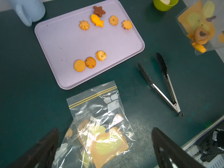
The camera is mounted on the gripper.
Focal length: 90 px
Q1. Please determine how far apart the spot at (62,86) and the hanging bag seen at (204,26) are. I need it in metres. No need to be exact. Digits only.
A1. 0.47

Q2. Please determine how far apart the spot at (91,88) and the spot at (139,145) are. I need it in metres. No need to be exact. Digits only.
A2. 0.25

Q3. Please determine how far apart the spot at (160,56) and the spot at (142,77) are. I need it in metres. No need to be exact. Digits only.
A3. 0.11

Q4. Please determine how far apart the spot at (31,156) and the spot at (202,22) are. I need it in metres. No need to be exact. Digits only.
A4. 0.45

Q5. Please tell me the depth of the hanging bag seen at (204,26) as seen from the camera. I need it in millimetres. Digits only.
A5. 288

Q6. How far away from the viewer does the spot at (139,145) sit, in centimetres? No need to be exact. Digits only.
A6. 35

